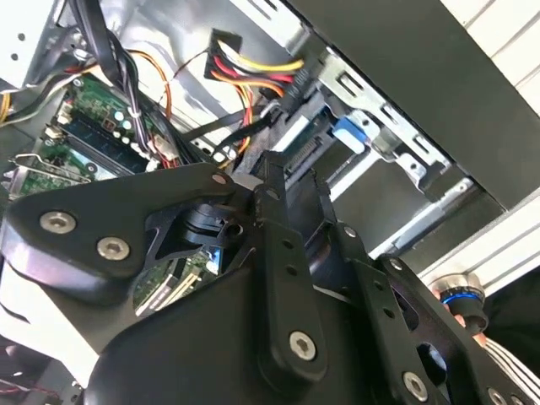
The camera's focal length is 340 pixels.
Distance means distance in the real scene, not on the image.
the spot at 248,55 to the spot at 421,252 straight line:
9 inches.
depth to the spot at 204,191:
4 inches.
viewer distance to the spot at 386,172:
10 inches.
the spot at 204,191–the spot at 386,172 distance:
8 inches.
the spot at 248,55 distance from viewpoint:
12 inches.
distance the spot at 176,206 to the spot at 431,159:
5 inches.
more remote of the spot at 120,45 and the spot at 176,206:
The spot at 120,45.
